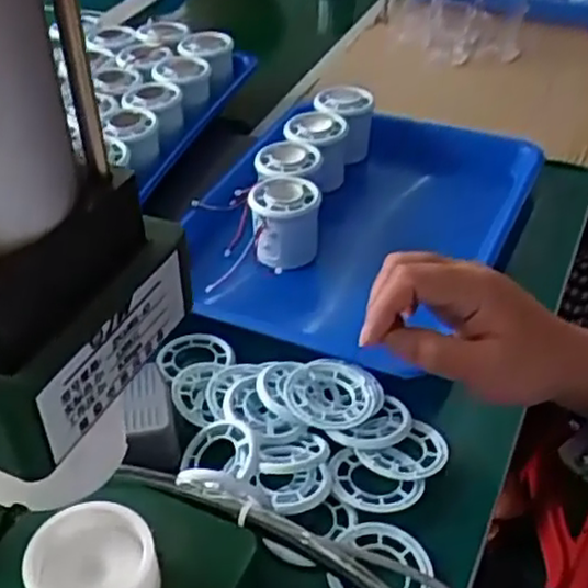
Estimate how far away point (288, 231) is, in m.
0.61
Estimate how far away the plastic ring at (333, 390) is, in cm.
50.9
